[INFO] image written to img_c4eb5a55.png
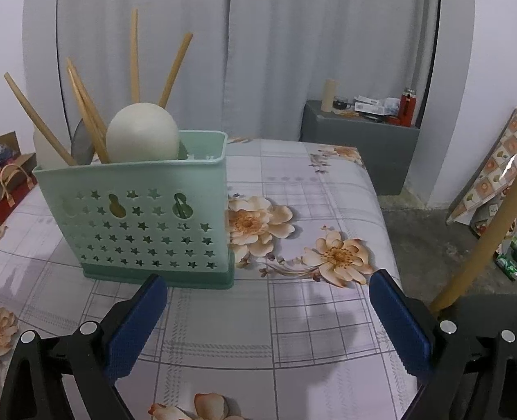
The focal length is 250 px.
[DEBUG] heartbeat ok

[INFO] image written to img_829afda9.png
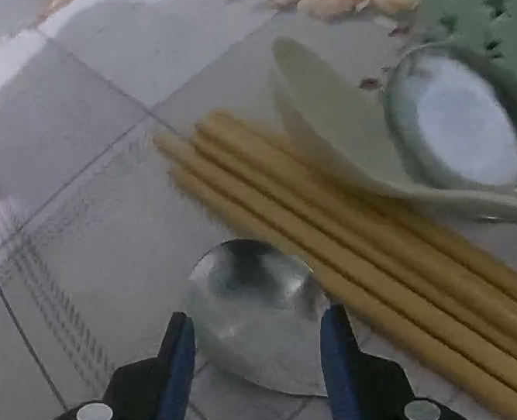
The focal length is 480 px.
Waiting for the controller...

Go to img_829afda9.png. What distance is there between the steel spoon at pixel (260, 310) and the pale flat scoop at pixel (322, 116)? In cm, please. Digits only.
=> 5.8
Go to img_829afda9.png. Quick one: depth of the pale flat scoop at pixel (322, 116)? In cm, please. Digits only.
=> 13.6
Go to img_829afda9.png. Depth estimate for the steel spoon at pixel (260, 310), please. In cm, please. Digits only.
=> 13.0
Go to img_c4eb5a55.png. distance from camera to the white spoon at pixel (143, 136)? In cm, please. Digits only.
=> 15.6
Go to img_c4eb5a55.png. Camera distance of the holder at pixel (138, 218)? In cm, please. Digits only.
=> 18.8
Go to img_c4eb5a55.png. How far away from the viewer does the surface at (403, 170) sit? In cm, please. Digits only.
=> 112.5
